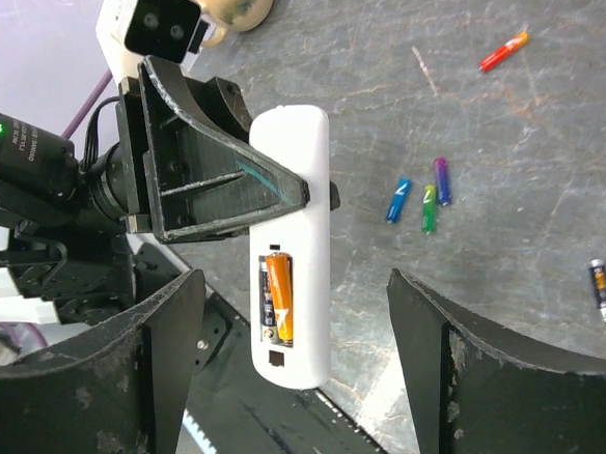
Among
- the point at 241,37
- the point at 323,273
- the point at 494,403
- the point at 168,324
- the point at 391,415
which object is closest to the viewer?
the point at 494,403

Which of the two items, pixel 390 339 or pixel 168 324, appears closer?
pixel 168 324

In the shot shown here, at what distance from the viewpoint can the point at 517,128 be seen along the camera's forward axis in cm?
33.9

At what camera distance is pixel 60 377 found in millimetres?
61

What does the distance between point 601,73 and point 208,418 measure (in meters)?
0.468

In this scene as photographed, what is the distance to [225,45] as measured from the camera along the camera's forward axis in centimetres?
59.6

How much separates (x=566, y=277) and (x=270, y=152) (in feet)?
0.771

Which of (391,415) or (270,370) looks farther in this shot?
(391,415)

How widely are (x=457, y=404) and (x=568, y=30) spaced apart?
1.232 feet

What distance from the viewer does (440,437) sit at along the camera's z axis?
0.099 m

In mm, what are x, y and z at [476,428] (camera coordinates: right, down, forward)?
(34, 40, 79)

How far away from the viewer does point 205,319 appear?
17.41 inches

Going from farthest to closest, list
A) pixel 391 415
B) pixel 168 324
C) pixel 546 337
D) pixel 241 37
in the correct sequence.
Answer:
1. pixel 241 37
2. pixel 391 415
3. pixel 546 337
4. pixel 168 324

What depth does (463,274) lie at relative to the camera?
326mm

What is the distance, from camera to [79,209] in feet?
0.887

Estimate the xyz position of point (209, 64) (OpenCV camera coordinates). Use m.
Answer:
(-0.140, -0.242, 0.603)

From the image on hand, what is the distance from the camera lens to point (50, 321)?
14.51 inches

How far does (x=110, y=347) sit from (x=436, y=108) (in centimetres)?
37.1

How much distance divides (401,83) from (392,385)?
289 mm

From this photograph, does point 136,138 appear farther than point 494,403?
Yes

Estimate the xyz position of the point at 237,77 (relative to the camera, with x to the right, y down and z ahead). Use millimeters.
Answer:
(-91, -206, 559)

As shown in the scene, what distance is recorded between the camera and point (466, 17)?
1.299 feet

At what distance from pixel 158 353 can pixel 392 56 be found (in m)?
0.412
